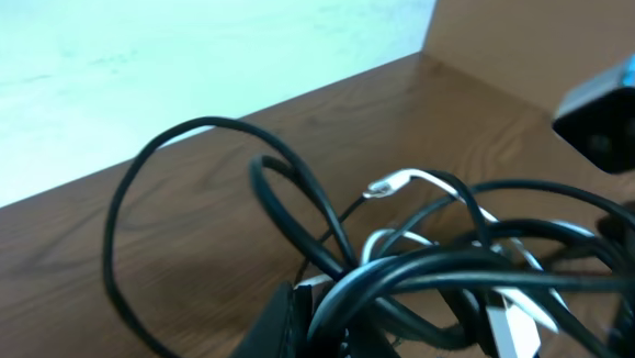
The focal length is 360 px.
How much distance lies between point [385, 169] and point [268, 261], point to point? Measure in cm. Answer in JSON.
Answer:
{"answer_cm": 24.4}
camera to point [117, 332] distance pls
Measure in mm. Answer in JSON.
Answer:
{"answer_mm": 323}
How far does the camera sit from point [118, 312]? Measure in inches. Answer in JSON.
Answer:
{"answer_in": 13.2}
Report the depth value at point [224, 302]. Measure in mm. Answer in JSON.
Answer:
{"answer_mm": 358}
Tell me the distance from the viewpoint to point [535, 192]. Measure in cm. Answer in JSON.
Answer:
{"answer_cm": 55.6}
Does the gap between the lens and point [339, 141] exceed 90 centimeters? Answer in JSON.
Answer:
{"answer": false}
